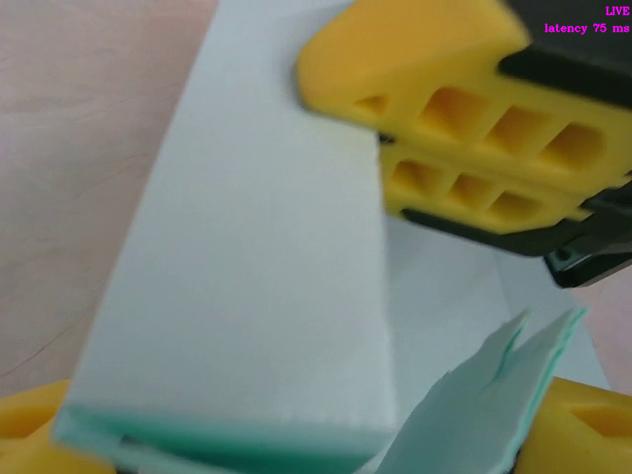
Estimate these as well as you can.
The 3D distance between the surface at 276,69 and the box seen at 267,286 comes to 5 cm.
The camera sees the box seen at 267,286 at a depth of 5 cm.
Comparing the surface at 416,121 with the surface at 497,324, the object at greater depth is the surface at 497,324.
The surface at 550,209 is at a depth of 8 cm.
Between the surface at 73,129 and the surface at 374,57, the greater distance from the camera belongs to the surface at 73,129.
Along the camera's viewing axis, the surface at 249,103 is 7 cm out.
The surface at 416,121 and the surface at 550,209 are 4 cm apart.
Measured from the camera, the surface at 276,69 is 8 cm away.
